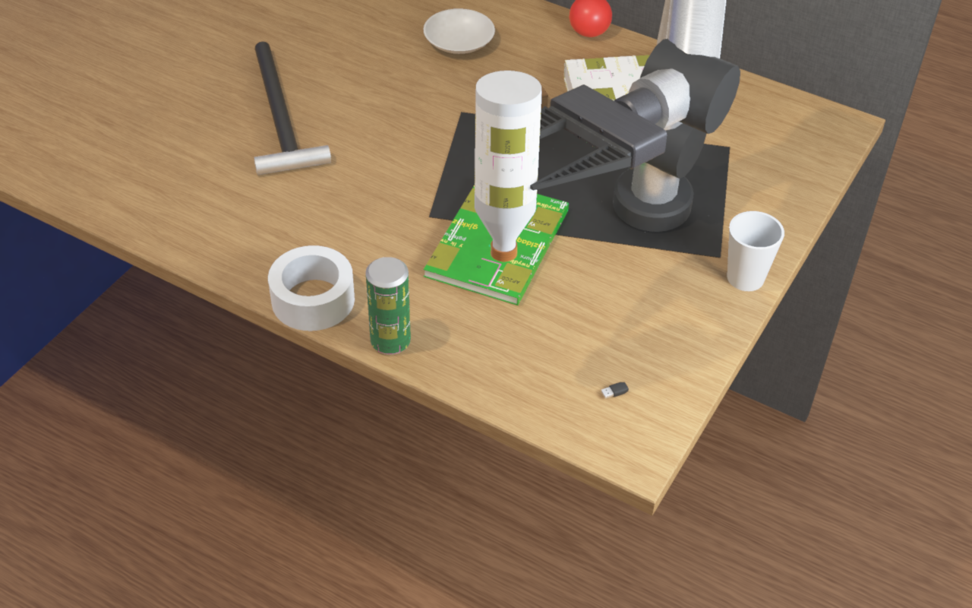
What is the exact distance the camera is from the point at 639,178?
6.061ft

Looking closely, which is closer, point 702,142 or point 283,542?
point 702,142

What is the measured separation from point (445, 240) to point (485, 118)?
49.0 cm

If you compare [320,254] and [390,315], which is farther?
[320,254]

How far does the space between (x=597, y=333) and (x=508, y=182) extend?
1.324ft

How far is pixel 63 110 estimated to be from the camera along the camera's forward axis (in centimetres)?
203.8

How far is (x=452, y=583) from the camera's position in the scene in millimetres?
2485

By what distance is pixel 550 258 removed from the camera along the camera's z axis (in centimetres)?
183.9

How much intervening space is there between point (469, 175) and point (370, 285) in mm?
385

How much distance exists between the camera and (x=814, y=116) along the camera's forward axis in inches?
81.16

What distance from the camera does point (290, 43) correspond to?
7.103 feet

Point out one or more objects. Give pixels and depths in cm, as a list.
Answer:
- book (474,259): 181.2 cm
- bottle (506,156): 137.9 cm

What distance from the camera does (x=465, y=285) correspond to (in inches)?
70.45

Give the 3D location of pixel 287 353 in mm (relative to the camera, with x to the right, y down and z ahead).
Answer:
(-432, 108, 2863)

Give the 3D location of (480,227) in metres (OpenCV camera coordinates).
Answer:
(-0.008, -0.107, 1.855)

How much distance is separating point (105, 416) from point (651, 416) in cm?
147.6

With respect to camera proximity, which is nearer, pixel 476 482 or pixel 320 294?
pixel 320 294

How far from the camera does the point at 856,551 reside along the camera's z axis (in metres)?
2.549
